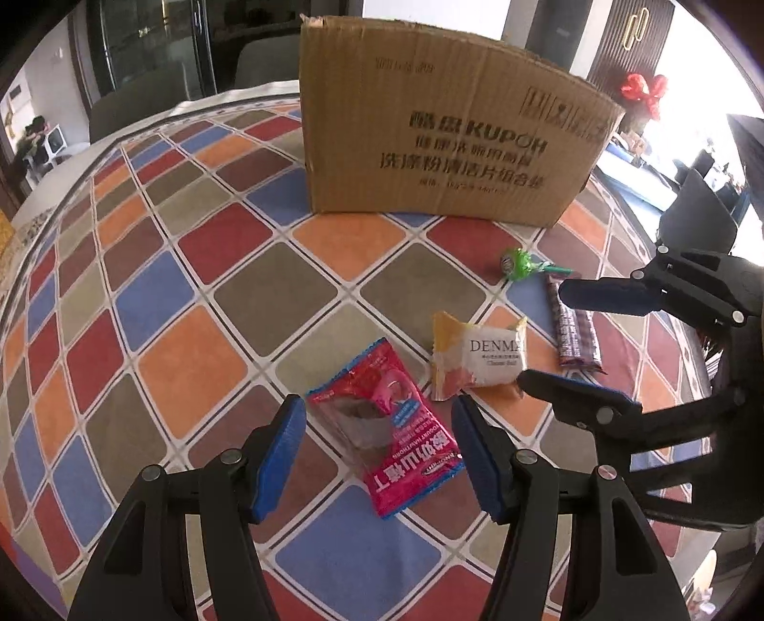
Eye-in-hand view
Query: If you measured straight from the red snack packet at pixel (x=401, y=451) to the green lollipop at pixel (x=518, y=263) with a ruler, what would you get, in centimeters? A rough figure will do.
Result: 15 centimeters
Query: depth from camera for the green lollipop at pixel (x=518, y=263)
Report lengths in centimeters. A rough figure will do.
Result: 19 centimeters
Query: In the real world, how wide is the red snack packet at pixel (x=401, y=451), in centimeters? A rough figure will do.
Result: 5 centimeters
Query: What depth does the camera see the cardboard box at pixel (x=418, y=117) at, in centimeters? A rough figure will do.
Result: 15 centimeters
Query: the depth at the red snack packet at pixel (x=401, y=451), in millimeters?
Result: 132 millimeters
